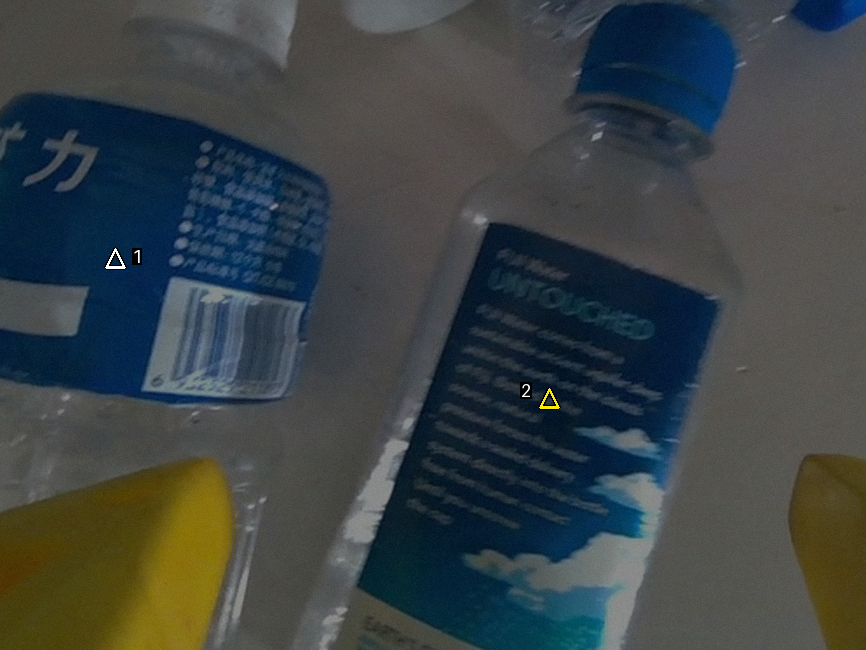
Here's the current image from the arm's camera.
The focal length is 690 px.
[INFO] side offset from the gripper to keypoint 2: right: 0.006 m
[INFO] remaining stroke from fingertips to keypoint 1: 0.024 m
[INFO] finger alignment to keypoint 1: left: 0.061 m, up: 0.023 m
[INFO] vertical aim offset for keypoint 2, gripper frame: up: 0.005 m
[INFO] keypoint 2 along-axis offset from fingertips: 0.014 m
